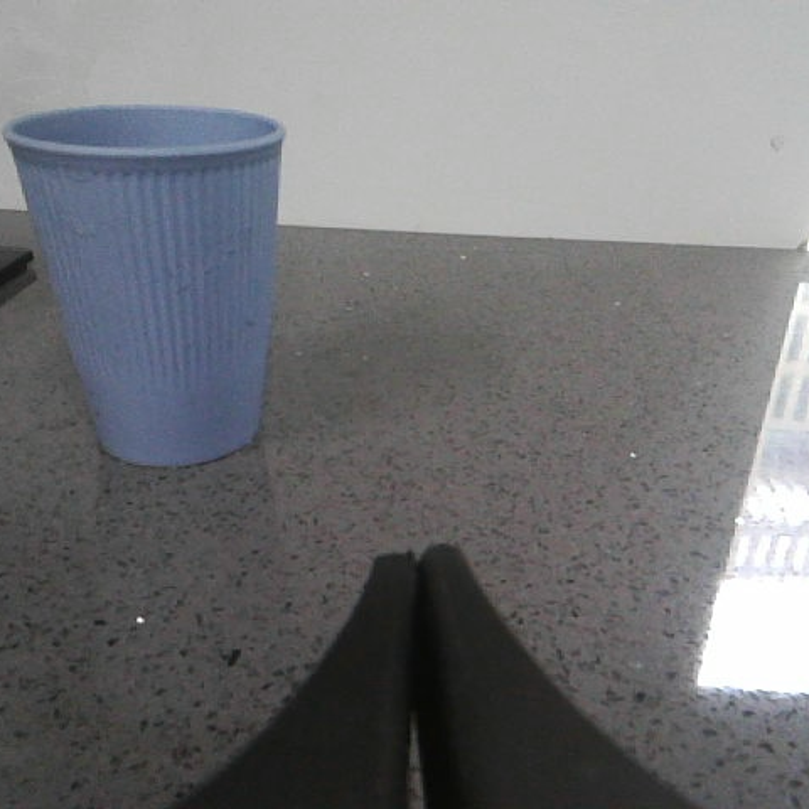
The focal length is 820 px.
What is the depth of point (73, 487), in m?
0.268
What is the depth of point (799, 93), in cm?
50.8
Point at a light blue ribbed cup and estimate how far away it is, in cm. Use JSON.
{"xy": [149, 278], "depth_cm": 24.1}
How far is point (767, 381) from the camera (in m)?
0.368
